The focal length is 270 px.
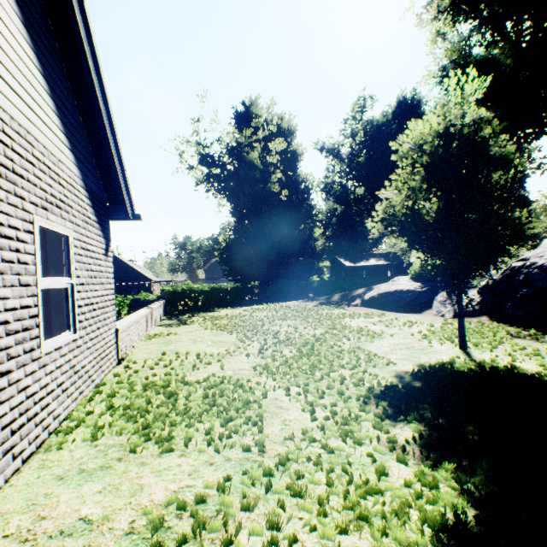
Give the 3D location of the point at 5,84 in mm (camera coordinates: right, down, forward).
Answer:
(-2727, -1926, 2783)

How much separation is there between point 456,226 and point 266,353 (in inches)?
187

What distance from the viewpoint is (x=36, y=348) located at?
3.02 m

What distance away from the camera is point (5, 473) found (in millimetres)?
2436

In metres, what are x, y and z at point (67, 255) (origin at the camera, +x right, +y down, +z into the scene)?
(-3.01, -0.27, 4.00)

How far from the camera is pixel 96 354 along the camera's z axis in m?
4.75

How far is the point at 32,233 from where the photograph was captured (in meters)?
3.08

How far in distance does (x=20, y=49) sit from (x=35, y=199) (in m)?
1.67

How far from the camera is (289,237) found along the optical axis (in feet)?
108

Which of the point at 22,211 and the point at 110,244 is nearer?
the point at 22,211

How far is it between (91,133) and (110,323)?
3.65m

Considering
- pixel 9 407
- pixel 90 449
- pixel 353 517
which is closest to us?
pixel 353 517

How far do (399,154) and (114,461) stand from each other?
644 cm

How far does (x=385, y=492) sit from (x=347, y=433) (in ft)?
2.71

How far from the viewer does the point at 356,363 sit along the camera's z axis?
5266mm

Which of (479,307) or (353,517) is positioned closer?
(353,517)

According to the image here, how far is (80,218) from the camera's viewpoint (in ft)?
14.7

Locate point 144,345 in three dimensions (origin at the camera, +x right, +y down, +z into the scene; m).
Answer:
(-3.64, 2.03, 7.70)

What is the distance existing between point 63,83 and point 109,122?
824 millimetres

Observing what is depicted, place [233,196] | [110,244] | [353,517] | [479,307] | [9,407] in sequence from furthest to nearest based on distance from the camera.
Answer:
[233,196]
[479,307]
[110,244]
[9,407]
[353,517]

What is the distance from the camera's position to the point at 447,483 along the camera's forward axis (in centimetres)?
218

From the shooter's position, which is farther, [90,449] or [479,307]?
[479,307]

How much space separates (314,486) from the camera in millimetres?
2223
